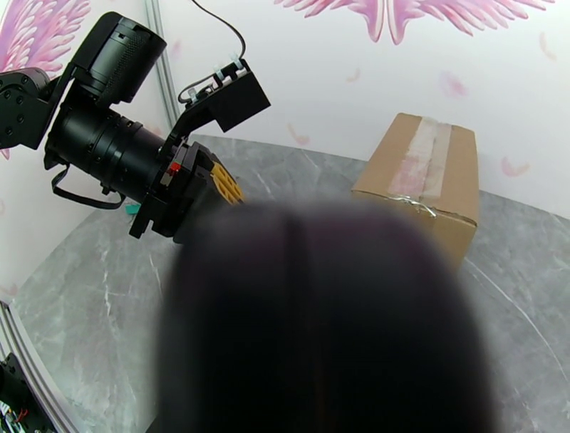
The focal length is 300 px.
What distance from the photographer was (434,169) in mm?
295

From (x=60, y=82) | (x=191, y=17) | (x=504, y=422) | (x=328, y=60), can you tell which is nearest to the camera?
(x=60, y=82)

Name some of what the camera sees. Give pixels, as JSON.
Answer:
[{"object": "dark blurred mass", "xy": [307, 320]}]

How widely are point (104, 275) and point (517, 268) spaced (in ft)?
2.27

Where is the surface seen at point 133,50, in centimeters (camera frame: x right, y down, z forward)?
(-11.6, -12.1, 16.5)

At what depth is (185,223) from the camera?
222 mm

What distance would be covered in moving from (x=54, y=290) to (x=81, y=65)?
460 mm

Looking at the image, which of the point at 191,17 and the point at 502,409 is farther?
the point at 191,17

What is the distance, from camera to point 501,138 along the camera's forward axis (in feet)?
1.48

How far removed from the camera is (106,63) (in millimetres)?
160

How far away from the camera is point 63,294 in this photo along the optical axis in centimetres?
39.8

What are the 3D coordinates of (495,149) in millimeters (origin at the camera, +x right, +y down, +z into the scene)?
(393, -133, 470)

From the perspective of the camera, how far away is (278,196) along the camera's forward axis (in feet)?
1.84

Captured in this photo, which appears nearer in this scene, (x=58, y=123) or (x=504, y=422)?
(x=58, y=123)

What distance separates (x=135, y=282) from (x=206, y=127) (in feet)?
1.69

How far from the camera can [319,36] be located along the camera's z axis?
0.51m

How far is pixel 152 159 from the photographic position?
203 millimetres

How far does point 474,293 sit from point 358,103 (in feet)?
1.36
